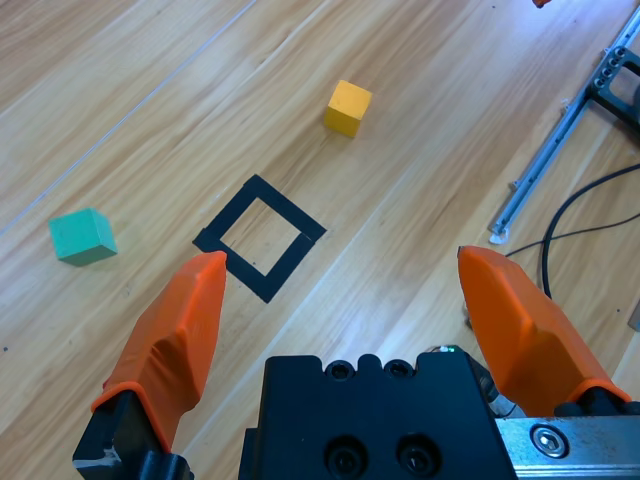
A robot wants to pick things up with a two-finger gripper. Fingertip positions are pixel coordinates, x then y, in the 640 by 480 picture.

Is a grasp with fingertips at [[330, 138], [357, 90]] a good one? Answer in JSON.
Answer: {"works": true}

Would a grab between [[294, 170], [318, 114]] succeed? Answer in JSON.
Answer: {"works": false, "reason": "finger_hits_object"}

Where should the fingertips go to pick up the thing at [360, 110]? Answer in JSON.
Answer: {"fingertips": [[322, 104], [369, 125]]}

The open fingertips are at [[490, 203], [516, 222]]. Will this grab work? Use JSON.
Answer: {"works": false, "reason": "off_balance"}

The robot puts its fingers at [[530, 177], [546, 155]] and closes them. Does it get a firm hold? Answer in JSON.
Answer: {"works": false, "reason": "too_narrow"}

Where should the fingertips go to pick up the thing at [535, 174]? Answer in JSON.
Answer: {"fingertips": [[525, 156], [552, 175]]}

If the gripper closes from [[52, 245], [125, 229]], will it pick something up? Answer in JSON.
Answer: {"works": true}

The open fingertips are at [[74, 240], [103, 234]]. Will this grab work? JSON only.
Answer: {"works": false, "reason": "too_narrow"}

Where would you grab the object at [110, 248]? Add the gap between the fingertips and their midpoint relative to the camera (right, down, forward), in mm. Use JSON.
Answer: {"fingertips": [[67, 275], [113, 209]], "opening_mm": 79, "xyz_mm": [-230, -1, 394]}

